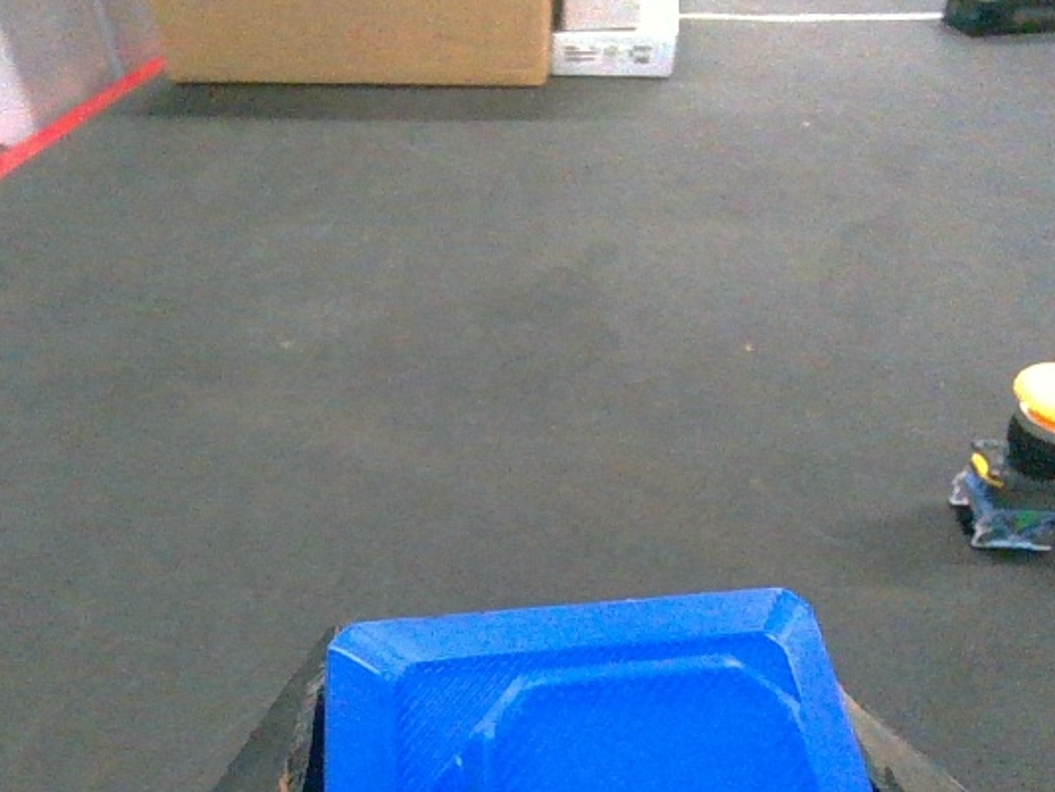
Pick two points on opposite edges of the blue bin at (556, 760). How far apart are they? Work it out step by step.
Actual span: about 4.9 cm
Edges: (327, 760), (862, 760)
Span in pixels = 862 - 327 = 535 px
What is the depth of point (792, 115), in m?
0.83
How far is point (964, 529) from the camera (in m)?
0.37
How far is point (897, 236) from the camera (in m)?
0.61
